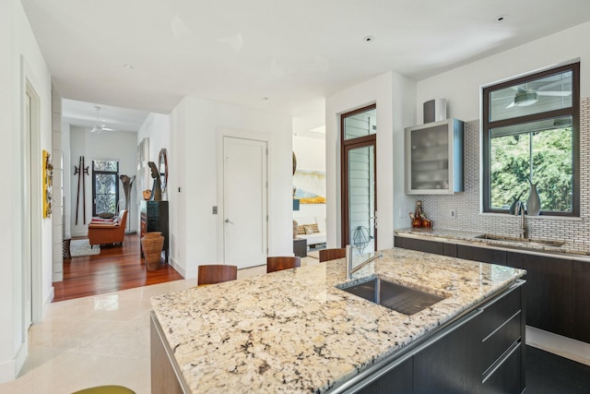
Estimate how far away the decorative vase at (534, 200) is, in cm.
291.2
